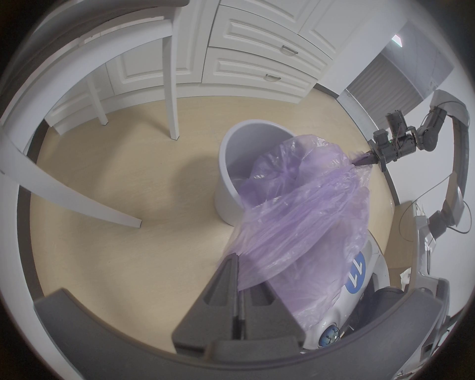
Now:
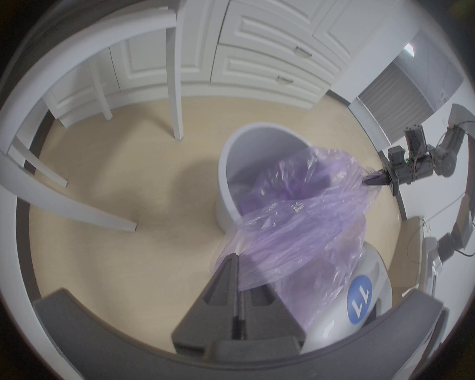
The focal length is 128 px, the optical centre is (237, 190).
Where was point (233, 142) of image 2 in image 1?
[230, 137]
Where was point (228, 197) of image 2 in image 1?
[229, 182]
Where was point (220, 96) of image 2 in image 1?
[211, 95]
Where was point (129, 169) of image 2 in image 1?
[129, 170]
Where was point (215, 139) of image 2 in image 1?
[210, 137]
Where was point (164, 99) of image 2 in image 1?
[158, 101]
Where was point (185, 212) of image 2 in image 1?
[187, 206]
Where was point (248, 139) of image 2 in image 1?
[242, 134]
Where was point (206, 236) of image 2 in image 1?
[208, 226]
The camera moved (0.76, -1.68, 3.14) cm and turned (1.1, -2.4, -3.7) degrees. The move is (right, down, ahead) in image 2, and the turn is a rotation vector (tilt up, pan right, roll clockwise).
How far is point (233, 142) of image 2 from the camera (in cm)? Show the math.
Match in image 1: (230, 137)
Lens distortion: small
With the camera's turn undone = (230, 137) rotated by (-1.1, 2.4, 3.7) degrees = (239, 140)
Shift in x = 239 - 233 = 6 px, too small to triangulate
Depth by eye: about 17.8 cm
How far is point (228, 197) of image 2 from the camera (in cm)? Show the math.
Match in image 1: (229, 182)
Lens distortion: small
With the camera's turn undone = (229, 182) rotated by (-1.1, 2.4, 3.7) degrees = (235, 184)
Shift in y = 184 - 197 = -13 px
Pixels from centre = 184 - 190 = -6 px
Depth = (focal length * move down - pixels from centre * move ahead) / shift = (128 * (-1.68) - (-6) * 3.14) / (-13) = (-215.04 - (-18.84)) / (-13) = -196.2 / (-13) = 15.1 cm
